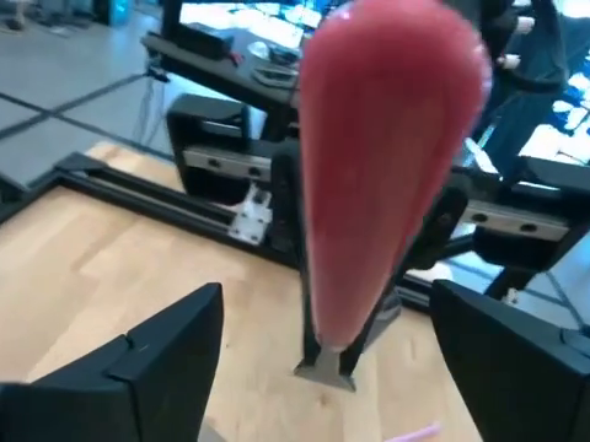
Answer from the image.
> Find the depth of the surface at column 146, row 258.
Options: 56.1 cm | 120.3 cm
56.1 cm
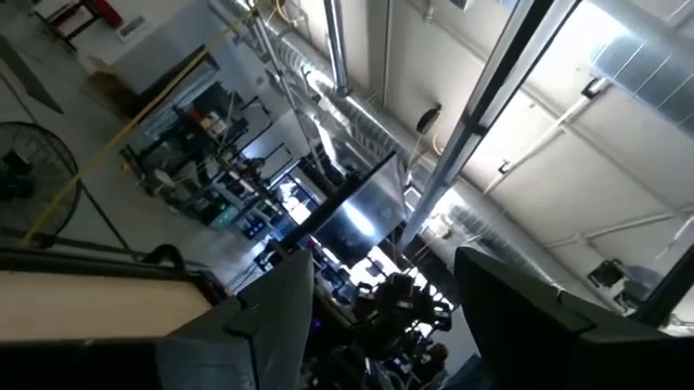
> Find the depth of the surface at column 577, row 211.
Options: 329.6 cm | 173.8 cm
329.6 cm
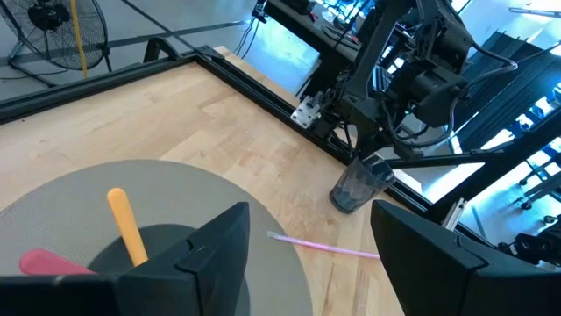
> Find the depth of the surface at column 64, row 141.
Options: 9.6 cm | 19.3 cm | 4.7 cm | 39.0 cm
39.0 cm
